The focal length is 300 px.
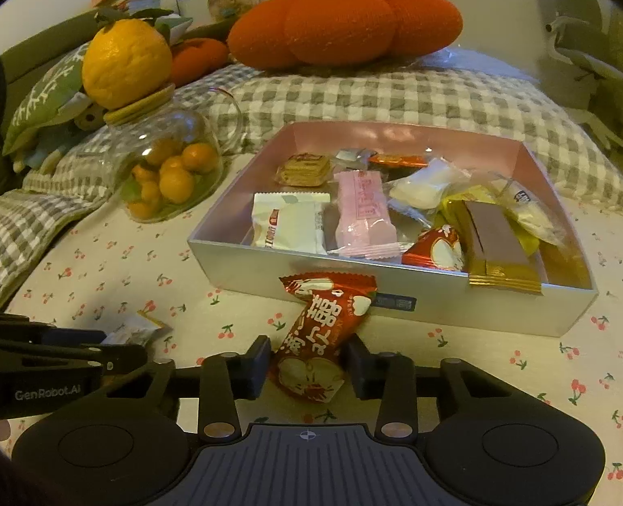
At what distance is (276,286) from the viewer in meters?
0.189

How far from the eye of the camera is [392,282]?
15.2 cm

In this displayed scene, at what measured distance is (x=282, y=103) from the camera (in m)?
0.333

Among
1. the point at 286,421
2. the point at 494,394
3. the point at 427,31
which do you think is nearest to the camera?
the point at 494,394

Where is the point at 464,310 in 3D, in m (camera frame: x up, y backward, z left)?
(-0.031, -0.151, -0.085)

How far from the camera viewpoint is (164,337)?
0.190 m

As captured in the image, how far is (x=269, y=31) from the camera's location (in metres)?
0.305

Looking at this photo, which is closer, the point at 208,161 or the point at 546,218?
the point at 546,218

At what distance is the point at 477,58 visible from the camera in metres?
0.475

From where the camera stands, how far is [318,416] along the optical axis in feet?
0.443

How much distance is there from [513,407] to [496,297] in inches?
3.81

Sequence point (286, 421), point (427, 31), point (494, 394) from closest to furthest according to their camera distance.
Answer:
point (494, 394), point (286, 421), point (427, 31)

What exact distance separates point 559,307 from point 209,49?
795 millimetres

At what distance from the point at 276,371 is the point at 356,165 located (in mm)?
198

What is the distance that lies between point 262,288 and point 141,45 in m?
0.251

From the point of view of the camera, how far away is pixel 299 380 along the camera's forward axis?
4.91 inches

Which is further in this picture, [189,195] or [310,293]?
[189,195]

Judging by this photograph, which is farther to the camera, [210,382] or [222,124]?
[222,124]

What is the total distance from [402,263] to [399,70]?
32.5cm

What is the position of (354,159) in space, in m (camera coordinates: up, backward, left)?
(0.086, -0.268, -0.039)

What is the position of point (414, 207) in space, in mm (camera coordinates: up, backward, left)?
(33, -206, -74)

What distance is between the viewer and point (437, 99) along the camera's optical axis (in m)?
0.287

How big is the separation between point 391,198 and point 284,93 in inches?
8.56
